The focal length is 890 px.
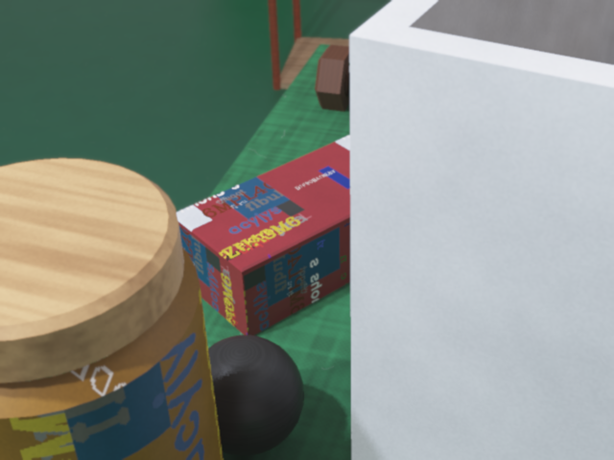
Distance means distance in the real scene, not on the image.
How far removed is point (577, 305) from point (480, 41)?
0.180ft

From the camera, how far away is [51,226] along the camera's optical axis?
0.640 ft

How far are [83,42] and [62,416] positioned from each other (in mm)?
1994

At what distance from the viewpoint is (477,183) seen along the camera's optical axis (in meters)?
0.172

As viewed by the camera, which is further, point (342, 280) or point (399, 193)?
point (342, 280)

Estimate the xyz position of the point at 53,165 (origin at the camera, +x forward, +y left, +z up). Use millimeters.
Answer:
(216, 62, 16)

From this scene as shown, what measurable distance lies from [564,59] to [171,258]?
3.49 inches

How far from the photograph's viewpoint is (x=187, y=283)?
8.09 inches

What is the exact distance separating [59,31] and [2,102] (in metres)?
0.358

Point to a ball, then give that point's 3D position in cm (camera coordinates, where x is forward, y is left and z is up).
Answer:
[254,394], at (27.9, 1.6, -5.2)

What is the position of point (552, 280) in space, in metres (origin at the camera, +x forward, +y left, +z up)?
(0.175, -0.048, -0.010)

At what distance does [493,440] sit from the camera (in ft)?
0.682

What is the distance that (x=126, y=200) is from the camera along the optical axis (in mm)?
202

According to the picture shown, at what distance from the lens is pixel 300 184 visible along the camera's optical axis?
374 millimetres

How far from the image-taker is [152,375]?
188 millimetres

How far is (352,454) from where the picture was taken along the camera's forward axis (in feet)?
0.782

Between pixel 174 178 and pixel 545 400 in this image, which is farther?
pixel 174 178

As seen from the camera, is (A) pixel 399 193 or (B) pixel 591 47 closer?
(A) pixel 399 193
